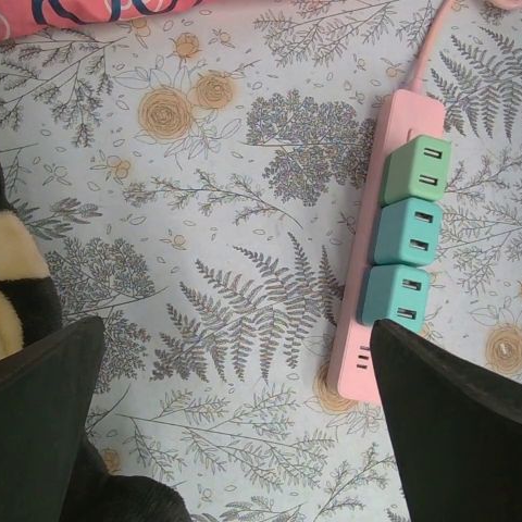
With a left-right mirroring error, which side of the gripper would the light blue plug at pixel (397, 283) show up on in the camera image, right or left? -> left
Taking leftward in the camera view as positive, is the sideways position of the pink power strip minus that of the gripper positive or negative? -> negative
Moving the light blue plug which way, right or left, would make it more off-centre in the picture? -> right
